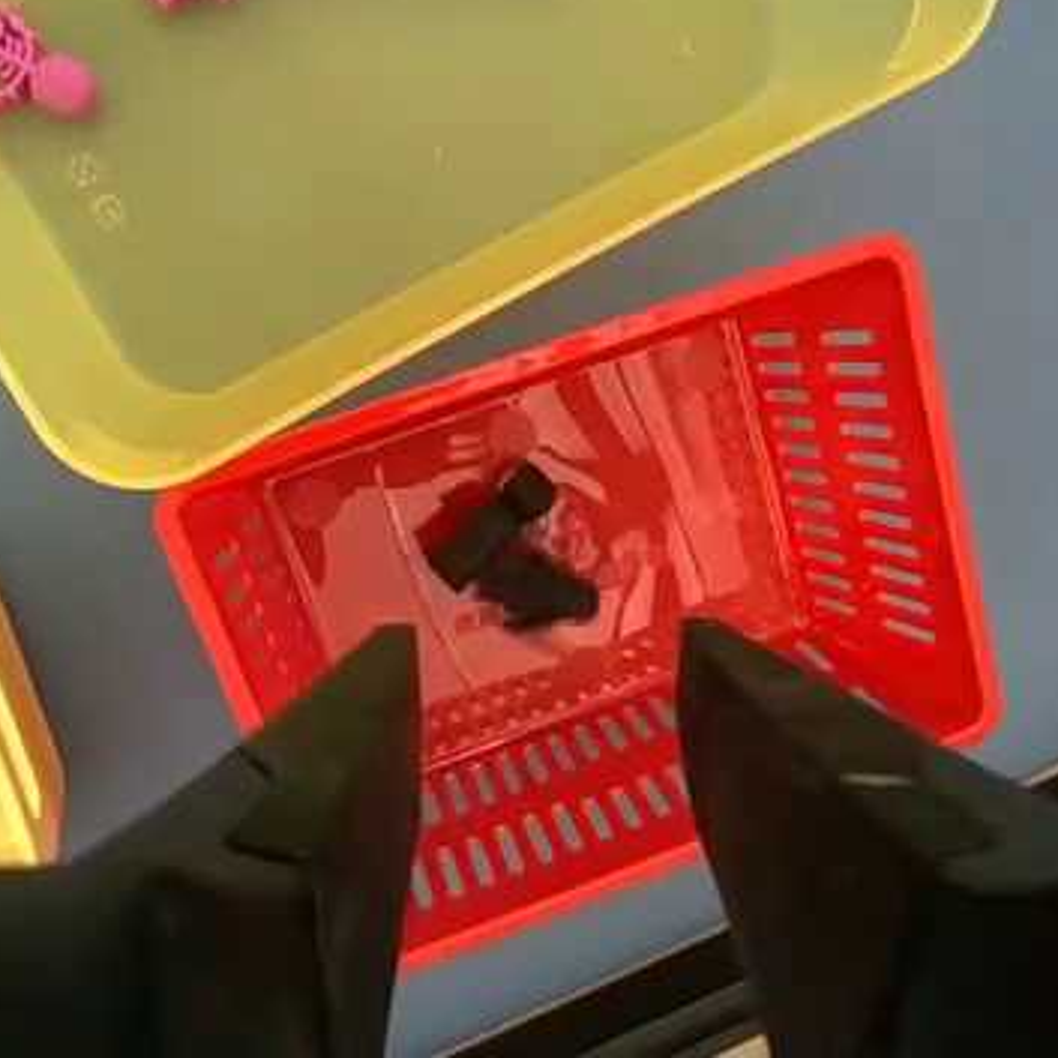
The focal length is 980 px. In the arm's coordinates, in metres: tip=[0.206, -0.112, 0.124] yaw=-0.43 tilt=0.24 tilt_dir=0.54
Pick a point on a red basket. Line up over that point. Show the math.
Red basket: pixel (732, 424)
Where the gripper would land: (419, 507)
Error right in the picture: about 0.079 m
Error up in the picture: about 0.020 m
Picture right, in the arm's axes = (cos(yaw), sin(yaw)) = (cos(-0.43), sin(-0.43)) = (0.909, -0.417)
Picture up, in the arm's axes = (-sin(yaw), cos(yaw)) = (0.417, 0.909)
Move = error right * picture right + error up * picture up = 0.079 * (0.909, -0.417) + 0.020 * (0.417, 0.909) = (0.080, -0.015) m
Goal = tip + move = (0.206, -0.112) + (0.080, -0.015) = (0.286, -0.127) m
Distance to move = sqrt(0.080^2 + (-0.015)^2) = 0.081 m
Lined up before the move (within 0.02 m)? 0.081 >= 0.02, so no
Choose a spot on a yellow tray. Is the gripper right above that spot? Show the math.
Yellow tray: pixel (373, 145)
Where the gripper would land: (419, 507)
Error right in the picture: about -0.010 m
Error up in the picture: about 0.082 m
Picture right, in the arm's axes = (cos(yaw), sin(yaw)) = (cos(-0.43), sin(-0.43)) = (0.909, -0.417)
Picture up, in the arm's axes = (-sin(yaw), cos(yaw)) = (0.417, 0.909)
Move = error right * picture right + error up * picture up = -0.010 * (0.909, -0.417) + 0.082 * (0.417, 0.909) = (0.025, 0.079) m
Goal = tip + move = (0.206, -0.112) + (0.025, 0.079) = (0.231, -0.033) m
Distance to move = sqrt(0.025^2 + 0.079^2) = 0.083 m
Lined up (within 0.02 m)? 0.083 >= 0.02, so no
